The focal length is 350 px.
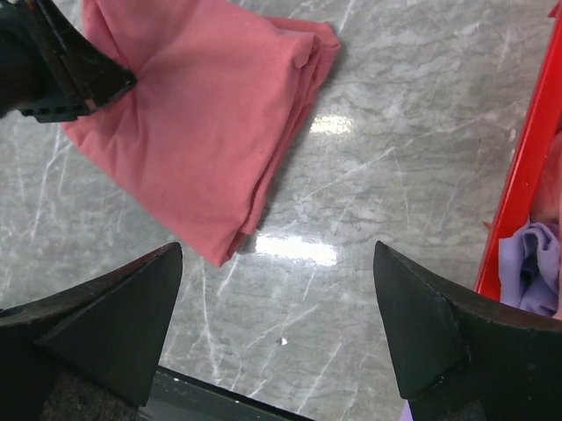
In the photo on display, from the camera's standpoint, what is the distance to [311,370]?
0.329 metres

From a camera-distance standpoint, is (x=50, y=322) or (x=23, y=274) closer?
(x=50, y=322)

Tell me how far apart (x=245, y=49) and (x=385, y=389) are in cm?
31.3

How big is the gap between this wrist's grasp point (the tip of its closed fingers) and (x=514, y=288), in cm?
13.4

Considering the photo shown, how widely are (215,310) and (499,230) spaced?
10.82 inches

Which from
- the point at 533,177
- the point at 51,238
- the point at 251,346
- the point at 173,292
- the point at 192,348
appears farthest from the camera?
the point at 51,238

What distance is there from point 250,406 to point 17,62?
1.196ft

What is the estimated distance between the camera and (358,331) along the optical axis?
30.7 cm

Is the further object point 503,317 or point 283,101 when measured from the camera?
point 283,101

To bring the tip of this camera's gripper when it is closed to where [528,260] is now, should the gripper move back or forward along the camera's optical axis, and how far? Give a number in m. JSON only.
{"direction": "forward", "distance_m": 0.036}

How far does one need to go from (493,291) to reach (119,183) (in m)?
0.328

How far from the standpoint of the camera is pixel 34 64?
25.1cm

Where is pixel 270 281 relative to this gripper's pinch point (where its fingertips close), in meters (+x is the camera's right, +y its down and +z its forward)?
(-0.011, 0.051, 0.185)

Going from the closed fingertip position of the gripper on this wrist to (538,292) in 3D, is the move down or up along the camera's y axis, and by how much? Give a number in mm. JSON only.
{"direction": "down", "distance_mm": 25}

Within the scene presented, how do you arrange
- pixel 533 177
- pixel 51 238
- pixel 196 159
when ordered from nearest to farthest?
pixel 533 177 → pixel 196 159 → pixel 51 238

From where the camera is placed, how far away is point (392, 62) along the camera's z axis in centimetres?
27.4

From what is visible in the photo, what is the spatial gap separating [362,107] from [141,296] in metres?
0.236

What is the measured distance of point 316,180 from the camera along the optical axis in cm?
30.7

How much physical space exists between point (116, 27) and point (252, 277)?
274 millimetres

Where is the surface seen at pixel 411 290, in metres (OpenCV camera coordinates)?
(0.037, 0.024, 0.102)

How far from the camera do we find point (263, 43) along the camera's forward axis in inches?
10.32

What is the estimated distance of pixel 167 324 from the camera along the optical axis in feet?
0.435

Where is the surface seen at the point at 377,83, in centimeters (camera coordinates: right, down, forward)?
(7.3, -10.2, 27.9)

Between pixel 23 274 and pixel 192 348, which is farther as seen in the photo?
pixel 23 274

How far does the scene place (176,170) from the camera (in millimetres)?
318

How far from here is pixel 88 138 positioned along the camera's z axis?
34.7 centimetres

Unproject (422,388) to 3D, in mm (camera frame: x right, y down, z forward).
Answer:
(37, 49, 93)
